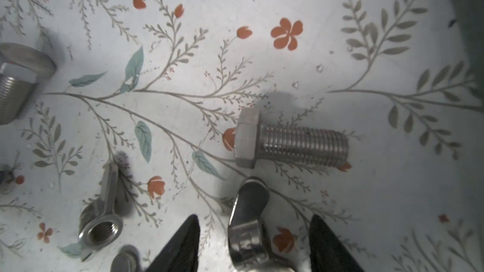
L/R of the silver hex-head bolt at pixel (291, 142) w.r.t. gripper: right
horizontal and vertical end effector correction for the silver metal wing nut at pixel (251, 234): 0.0cm left, 0.3cm down
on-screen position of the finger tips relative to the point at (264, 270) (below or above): above
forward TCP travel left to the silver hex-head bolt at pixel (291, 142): 1.2cm
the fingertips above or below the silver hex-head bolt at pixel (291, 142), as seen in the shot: below
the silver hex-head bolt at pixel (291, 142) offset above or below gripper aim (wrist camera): 3.5cm up
